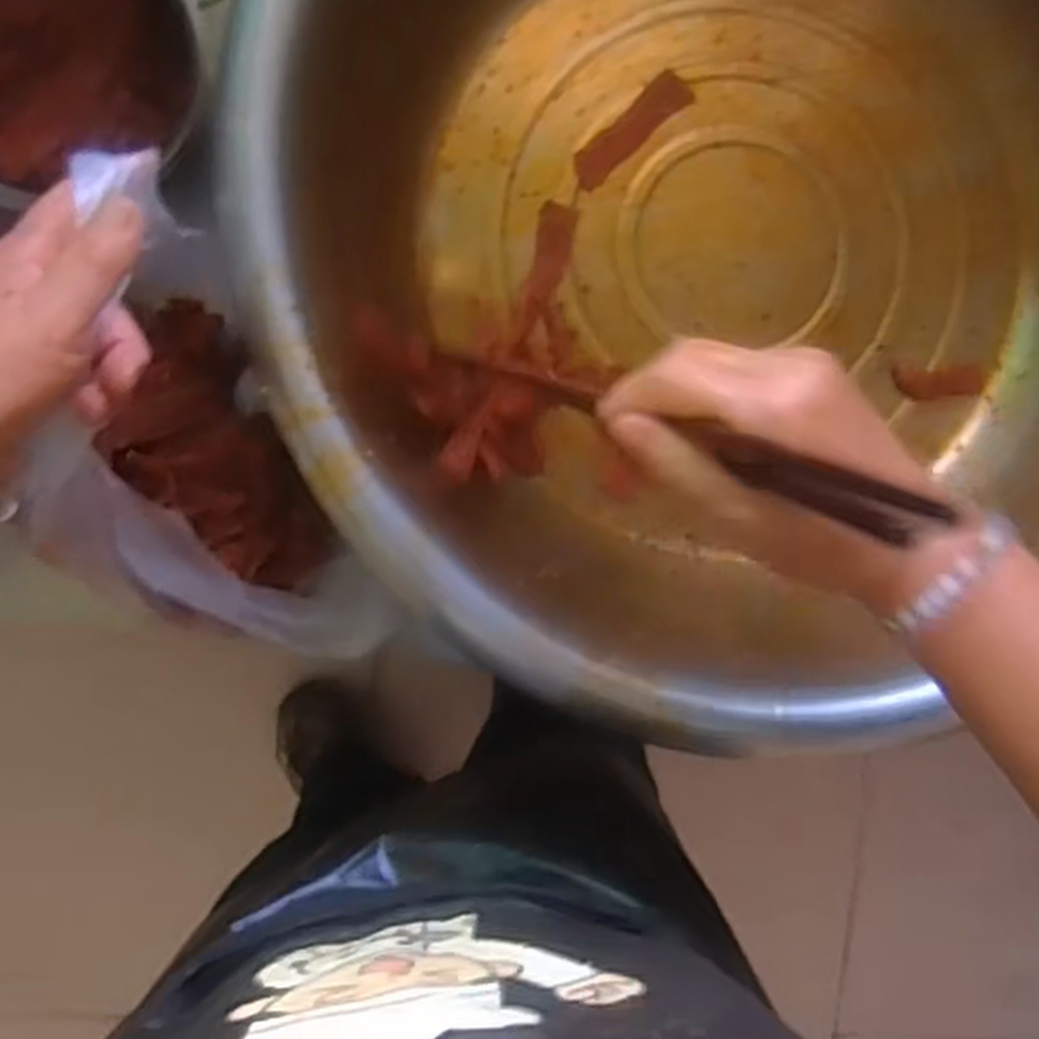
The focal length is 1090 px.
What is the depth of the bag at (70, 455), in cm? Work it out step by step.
Edge pixels: (76, 153), (342, 663)
True span ≈ 28.5 cm
Apparent span = √((342 - 76)² + (663 - 153)²) = 575 px
Depth = focal length · true span / apparent span = 1090 · 28.5 / 575 = 54.0 cm
